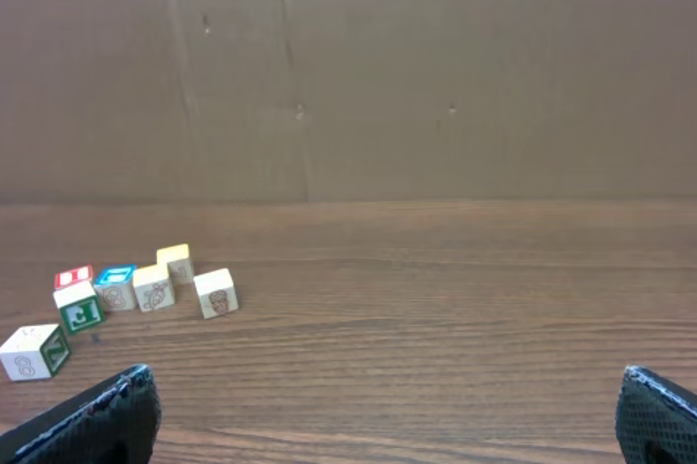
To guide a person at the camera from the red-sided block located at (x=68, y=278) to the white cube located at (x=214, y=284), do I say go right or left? Right
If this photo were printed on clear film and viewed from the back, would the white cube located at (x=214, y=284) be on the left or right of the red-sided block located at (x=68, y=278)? Left
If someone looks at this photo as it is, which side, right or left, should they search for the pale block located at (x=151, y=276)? Left
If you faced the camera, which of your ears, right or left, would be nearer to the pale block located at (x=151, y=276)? Right
